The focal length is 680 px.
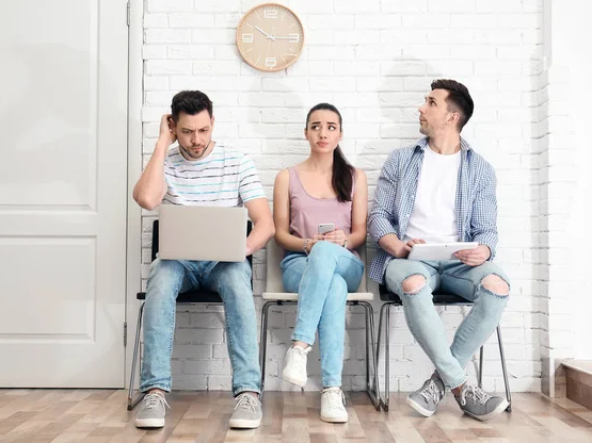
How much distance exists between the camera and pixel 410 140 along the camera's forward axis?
320cm

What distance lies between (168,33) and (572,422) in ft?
7.87

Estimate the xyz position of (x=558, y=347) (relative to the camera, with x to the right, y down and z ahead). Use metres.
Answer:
(1.18, 0.57, 3.05)

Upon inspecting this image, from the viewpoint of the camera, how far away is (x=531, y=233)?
3.18 metres

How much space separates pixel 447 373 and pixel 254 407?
28.6 inches

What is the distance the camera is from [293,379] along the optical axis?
2.44m

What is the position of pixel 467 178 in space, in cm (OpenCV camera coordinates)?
(74, -19, 292)

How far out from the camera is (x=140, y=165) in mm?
3168

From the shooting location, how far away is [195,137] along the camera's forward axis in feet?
9.01

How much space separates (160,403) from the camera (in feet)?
7.88

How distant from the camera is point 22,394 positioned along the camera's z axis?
298 centimetres

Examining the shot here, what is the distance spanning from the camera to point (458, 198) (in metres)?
2.92

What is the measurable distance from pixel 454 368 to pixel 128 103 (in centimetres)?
188

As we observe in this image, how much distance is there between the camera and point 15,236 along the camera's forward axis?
3.15 meters

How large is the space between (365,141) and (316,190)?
1.22 feet

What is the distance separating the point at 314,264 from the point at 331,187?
57cm

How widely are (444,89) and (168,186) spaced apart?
1275 mm

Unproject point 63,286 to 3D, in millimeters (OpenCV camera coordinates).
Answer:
(-1075, 303, 3139)
